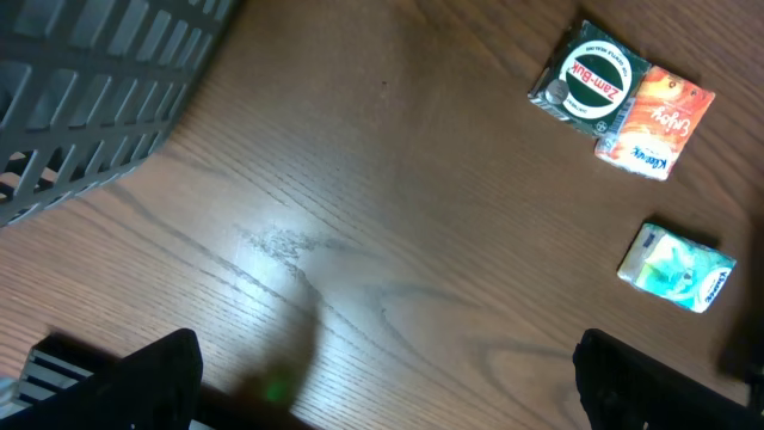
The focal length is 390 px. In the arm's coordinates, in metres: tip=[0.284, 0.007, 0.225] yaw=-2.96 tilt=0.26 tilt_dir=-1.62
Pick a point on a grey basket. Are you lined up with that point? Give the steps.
Grey basket: pixel (104, 59)
Spot straight below the gripper: (366, 198)
Gap right in the picture ≈ -0.117 m
Gap up in the picture ≈ 0.084 m
Picture right, in the arm's axes = (cos(yaw), sin(yaw)) = (cos(-2.96), sin(-2.96)) = (-0.984, -0.181)
Picture up, in the arm's axes = (-sin(yaw), cos(yaw)) = (0.181, -0.984)
Move = gap right · picture right + gap up · picture up = -0.117 · (-0.984, -0.181) + 0.084 · (0.181, -0.984) = (0.130, -0.061) m
New position = tip + move = (0.284, 0.007) + (0.130, -0.061) = (0.414, -0.054) m
Length of the move = √(0.130² + (-0.061)²) = 0.144 m
Lined up (within 0.02 m)? 0.144 ≥ 0.02, so no
